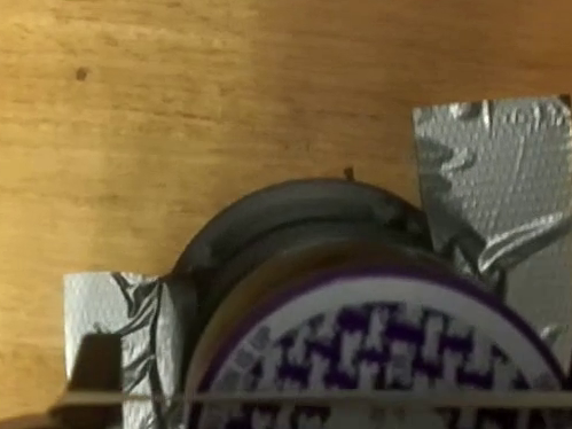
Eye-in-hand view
Which is farther away in this picture, the point at (256, 360) or the point at (1, 146)?
A) the point at (1, 146)
B) the point at (256, 360)
A)
Looking at this photo, what's the depth of the point at (72, 150)?
A) 19.4 cm
B) 27.2 cm
C) 38.3 cm
B)
Guess how far the point at (524, 282) is from the lens.
A) 18.7 cm
B) 27.7 cm
C) 40.8 cm
B)
Distance of the point at (463, 166) from the lens?
A) 19.6 cm
B) 27.6 cm
B)
How far back from the lens is the point at (169, 282)?
A) 27.1 cm
B) 39.4 cm
A)
Would you say the point at (540, 164) sits under 10 cm away from the camera?
A) No
B) Yes
A)
What's the straight distance from the point at (540, 164) over to the point at (169, 282)?
A) 26.3 cm
B) 56.2 cm
C) 12.3 cm
C)
